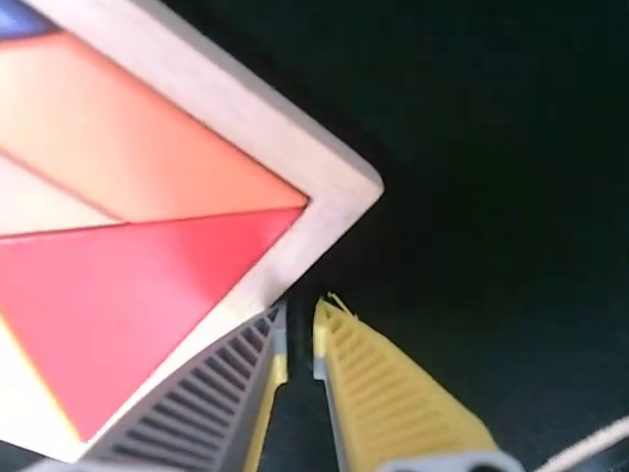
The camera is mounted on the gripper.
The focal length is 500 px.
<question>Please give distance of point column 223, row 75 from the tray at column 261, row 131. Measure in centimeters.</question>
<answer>1.2 cm</answer>
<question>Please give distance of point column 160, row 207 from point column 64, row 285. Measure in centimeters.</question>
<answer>3.4 cm</answer>
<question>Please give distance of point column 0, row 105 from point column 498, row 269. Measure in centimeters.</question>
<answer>10.9 cm</answer>
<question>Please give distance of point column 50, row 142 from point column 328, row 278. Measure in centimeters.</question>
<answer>6.5 cm</answer>
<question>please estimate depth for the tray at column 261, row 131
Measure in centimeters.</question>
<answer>9.6 cm</answer>
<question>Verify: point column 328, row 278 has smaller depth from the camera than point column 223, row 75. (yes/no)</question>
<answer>no</answer>
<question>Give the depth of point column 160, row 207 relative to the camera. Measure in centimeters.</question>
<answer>10.7 cm</answer>
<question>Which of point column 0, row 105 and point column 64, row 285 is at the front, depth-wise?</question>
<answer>point column 0, row 105</answer>
